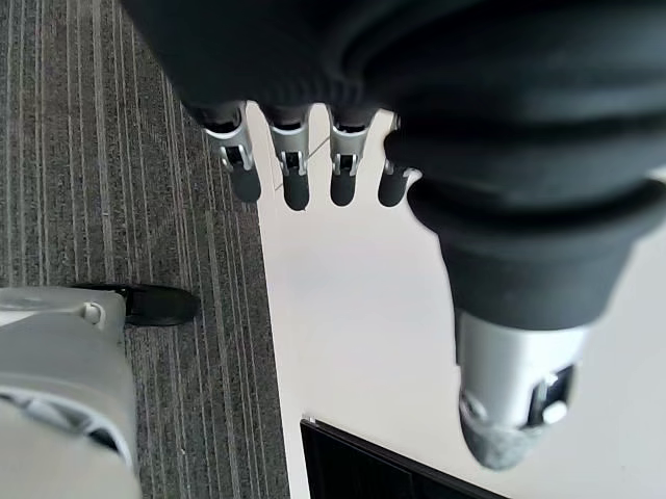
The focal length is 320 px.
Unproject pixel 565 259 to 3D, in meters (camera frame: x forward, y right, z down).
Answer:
(0.043, 0.030, -0.001)

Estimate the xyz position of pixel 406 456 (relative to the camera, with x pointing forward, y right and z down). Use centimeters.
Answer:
(35.9, 7.2, 20.8)

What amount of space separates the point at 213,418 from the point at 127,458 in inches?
18.78

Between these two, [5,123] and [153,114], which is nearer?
[5,123]

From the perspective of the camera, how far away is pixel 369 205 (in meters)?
0.39

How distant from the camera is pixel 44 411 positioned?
0.14 metres

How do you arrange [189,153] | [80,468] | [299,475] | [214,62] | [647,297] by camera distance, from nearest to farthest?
[214,62], [80,468], [647,297], [299,475], [189,153]

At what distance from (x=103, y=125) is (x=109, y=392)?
60.9 cm

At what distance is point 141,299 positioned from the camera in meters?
0.54

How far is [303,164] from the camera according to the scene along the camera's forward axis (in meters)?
0.18

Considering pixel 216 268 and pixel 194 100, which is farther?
pixel 216 268

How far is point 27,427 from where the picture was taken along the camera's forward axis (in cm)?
13.4

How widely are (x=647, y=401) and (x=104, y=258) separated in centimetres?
69.2

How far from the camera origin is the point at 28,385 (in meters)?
0.14

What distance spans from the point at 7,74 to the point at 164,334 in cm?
50.1

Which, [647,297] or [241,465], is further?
[241,465]

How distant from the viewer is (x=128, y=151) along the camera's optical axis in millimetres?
602

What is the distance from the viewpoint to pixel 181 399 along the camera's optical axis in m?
0.57

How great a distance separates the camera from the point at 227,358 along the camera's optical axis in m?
0.62

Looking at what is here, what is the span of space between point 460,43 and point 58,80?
787 millimetres

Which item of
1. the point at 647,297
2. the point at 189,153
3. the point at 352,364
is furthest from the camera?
the point at 189,153

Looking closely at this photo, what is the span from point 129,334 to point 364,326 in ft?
1.34

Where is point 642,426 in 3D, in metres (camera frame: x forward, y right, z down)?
(0.190, 0.178, 0.094)
